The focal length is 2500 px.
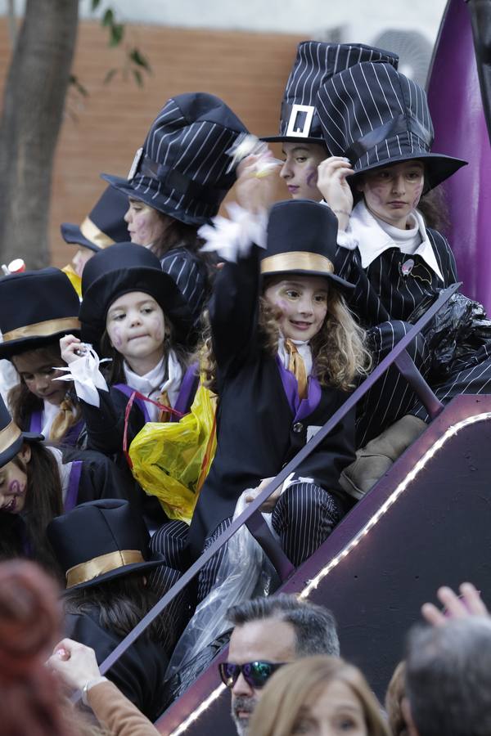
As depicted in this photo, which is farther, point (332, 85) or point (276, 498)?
point (332, 85)

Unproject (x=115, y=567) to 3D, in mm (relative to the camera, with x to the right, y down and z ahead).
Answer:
(-409, 631, 7895)

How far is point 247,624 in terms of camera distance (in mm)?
6008

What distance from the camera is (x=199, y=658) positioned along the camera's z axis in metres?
7.41

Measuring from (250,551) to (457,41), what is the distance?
4.13 meters

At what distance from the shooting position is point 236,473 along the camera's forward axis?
7.90 metres

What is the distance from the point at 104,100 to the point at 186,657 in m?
17.2

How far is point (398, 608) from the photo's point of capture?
23.1ft

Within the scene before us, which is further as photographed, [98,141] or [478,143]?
[98,141]

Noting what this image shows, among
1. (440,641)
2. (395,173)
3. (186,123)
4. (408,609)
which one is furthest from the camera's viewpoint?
(186,123)

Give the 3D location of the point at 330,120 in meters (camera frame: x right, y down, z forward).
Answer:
(0.32, -0.93, 9.45)

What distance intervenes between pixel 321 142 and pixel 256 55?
50.7ft

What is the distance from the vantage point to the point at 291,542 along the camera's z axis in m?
7.39

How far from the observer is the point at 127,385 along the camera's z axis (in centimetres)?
926

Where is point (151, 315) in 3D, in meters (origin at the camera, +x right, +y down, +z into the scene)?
(-0.35, -0.20, 9.27)

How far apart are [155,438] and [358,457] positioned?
0.88 meters

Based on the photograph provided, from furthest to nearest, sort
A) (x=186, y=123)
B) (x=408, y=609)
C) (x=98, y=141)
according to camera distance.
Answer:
1. (x=98, y=141)
2. (x=186, y=123)
3. (x=408, y=609)

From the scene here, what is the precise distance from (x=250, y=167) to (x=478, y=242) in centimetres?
313

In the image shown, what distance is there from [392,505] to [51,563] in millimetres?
1481

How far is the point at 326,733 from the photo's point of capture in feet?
14.3

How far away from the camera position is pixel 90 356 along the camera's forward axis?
8.90 m

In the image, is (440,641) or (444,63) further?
(444,63)

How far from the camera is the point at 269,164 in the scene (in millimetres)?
7371
